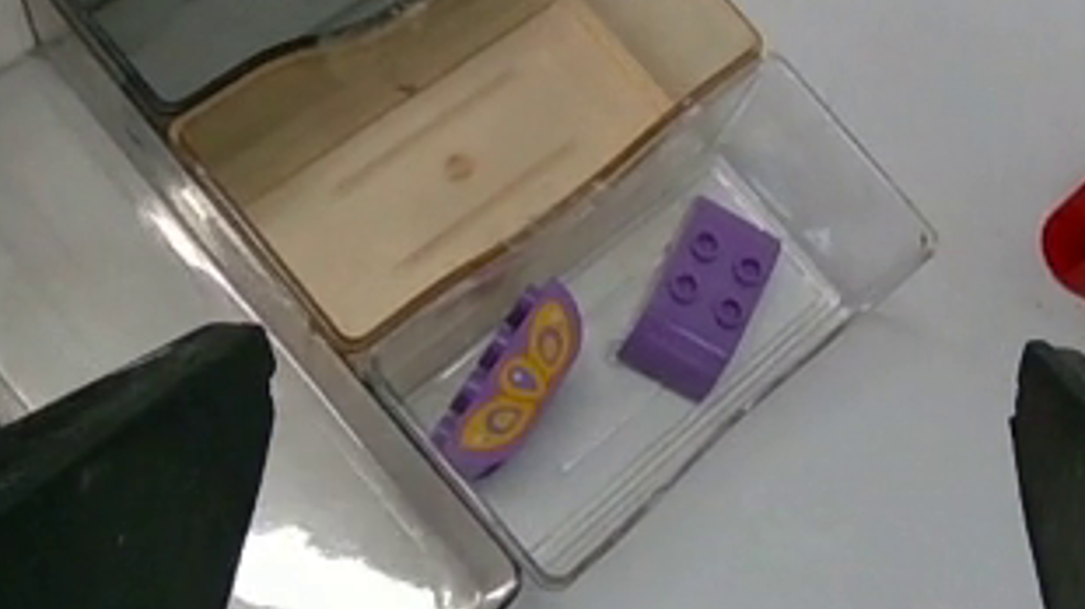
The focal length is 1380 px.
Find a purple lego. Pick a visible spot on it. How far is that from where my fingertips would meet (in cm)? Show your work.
Where the fingertips would meet: pixel (632, 366), depth ≈ 14.9 cm
Purple lego: pixel (715, 271), depth ≈ 43.9 cm
Ahead = object depth − fingertip depth = 43.9 − 14.9 = 29.0 cm
Right of the fingertips ≈ 1.5 cm
Down from the fingertips ≈ 0.2 cm
Total distance = √(ahead² + right² + down²) = √(29.0² + 1.5² + 0.2²) = 29.0 cm
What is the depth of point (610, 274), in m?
0.452
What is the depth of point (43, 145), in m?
0.415
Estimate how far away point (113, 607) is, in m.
0.111
